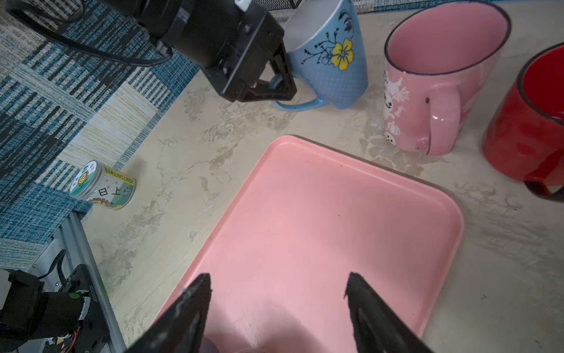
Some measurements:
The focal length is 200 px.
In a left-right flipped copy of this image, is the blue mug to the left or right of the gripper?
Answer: left
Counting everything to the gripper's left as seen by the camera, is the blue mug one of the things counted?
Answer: no
